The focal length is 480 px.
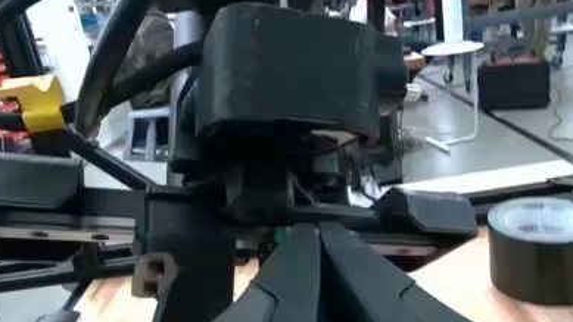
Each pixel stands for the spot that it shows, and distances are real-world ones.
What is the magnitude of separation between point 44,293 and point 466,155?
2825 millimetres

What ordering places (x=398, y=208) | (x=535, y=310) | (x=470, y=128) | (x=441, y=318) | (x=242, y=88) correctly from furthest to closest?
(x=470, y=128)
(x=535, y=310)
(x=398, y=208)
(x=242, y=88)
(x=441, y=318)

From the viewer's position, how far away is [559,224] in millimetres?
487

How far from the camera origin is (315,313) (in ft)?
0.215

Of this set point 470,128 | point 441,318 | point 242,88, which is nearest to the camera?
point 441,318

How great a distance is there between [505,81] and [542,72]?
25.6 cm

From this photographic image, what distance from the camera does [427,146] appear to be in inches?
131.61

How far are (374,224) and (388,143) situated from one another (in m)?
2.694

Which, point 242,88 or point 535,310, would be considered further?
point 535,310

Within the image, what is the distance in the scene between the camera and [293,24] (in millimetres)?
133

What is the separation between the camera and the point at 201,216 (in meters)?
0.162

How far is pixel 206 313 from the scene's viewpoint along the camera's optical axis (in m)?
0.154

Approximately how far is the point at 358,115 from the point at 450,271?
1.586 feet

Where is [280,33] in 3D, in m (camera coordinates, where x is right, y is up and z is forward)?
(-0.002, 0.036, 0.132)

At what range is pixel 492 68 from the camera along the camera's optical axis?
3.713m

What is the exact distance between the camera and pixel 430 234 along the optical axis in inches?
7.50

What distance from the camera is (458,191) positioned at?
73.9 cm

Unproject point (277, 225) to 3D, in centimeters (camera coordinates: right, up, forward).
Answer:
(-0.3, -2.3, 16.8)

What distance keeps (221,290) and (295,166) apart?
0.049 m

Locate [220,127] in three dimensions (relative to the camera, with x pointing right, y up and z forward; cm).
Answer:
(-1.9, 1.0, 13.6)

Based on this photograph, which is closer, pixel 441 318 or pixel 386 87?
pixel 441 318

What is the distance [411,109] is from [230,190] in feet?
13.599

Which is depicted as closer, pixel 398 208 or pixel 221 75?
pixel 221 75
